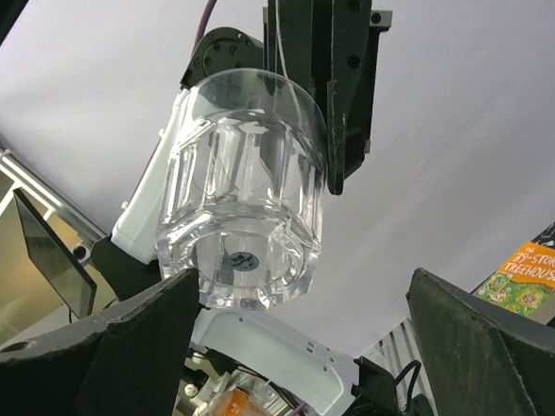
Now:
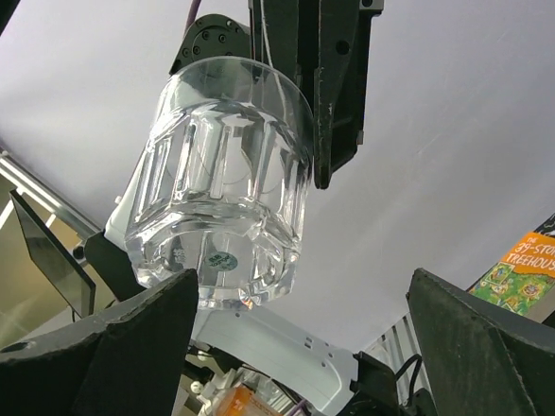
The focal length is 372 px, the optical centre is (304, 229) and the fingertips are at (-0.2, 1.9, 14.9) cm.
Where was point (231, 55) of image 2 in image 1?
[247, 67]
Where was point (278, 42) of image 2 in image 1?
[293, 55]
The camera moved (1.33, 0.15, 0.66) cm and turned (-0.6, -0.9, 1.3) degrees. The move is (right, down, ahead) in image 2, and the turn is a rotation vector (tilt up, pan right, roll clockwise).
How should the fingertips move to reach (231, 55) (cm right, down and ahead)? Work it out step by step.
Same point in image 1: (247, 67)
Lens distortion: small
Corrected for the turn = (247, 67) rotated by (0.6, 0.9, -1.3) degrees = (249, 64)
Parallax in x = 249 − 231 = 18 px
Pixels from centre = 249 − 304 = -55 px
Depth = (focal length × move right − pixels from centre × move ahead) ÷ parallax = (372 × 1.33 − (-55) × 0.66) ÷ 18 = (494.76 − (-36.3)) ÷ 18 = 531.06 ÷ 18 = 29.5 cm
Right of the camera ≈ -5.9 cm
Down from the camera ≈ -13.9 cm
Offset = (right, down, depth) − fingertips = (-5.9, -13.9, 29.5) − (-0.2, 1.9, 14.9) = (-5.7, -15.8, 14.6) cm
Between the fingers? no
